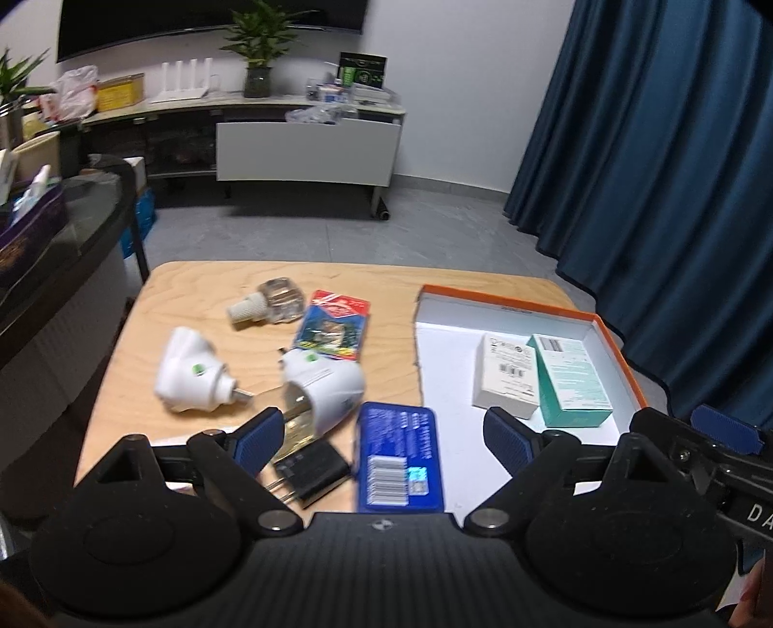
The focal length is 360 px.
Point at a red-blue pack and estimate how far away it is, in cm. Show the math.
Pixel: (334, 323)
Opposite edges: (302, 318), (364, 333)
Apparent span = √((364 - 302)² + (333 - 318)²) = 64 px
True span ≈ 6.0 cm
Distance from the camera = focal length × true span / apparent span = 360 × 6.0 / 64 = 33.8 cm
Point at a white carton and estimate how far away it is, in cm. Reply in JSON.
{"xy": [505, 374], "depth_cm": 31.3}
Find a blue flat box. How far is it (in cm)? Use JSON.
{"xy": [398, 458], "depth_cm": 23.3}
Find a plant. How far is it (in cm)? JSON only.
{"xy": [258, 43], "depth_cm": 89.6}
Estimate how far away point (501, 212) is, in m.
1.73
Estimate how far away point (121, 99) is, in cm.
87.3
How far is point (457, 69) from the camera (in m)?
1.25
